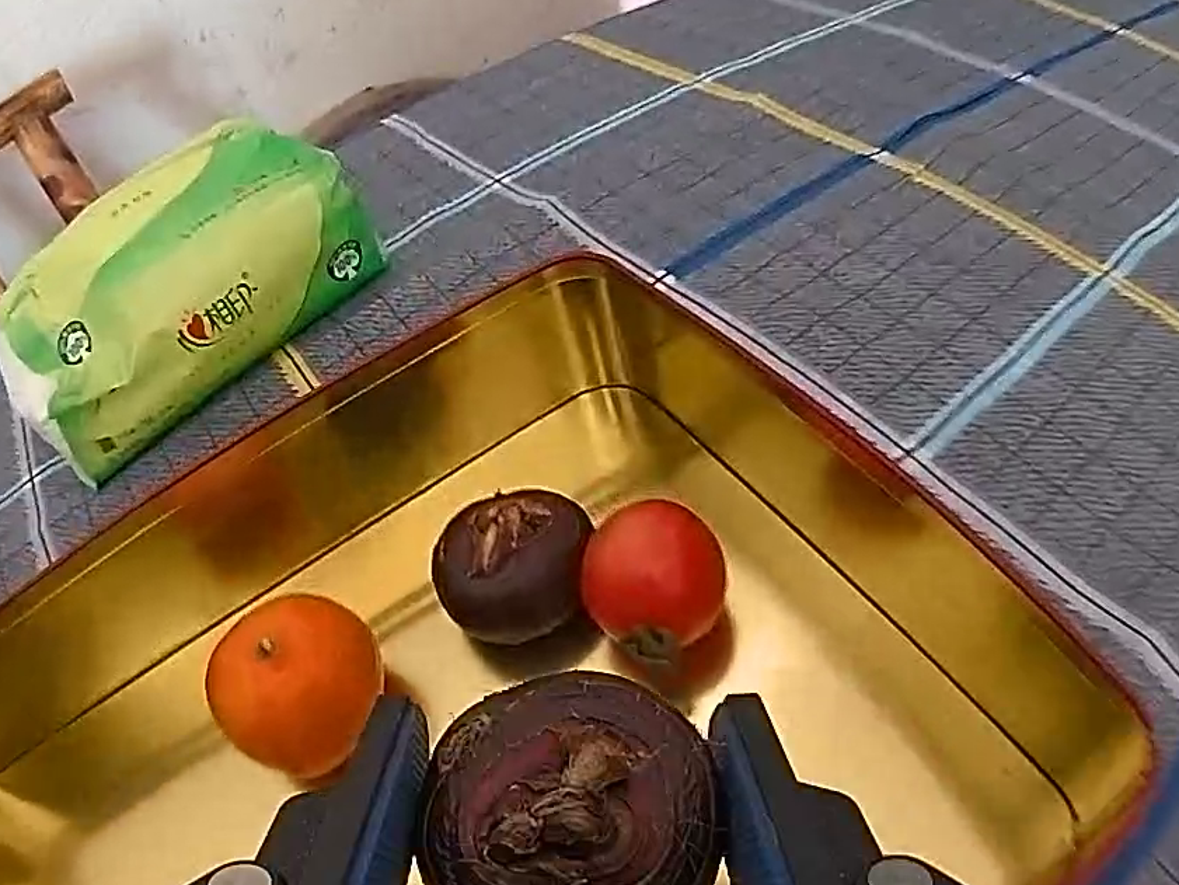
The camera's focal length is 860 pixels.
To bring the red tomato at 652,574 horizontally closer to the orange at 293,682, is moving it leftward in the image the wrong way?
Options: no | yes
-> no
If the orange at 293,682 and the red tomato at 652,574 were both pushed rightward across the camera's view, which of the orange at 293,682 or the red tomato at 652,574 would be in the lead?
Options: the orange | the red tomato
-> the red tomato
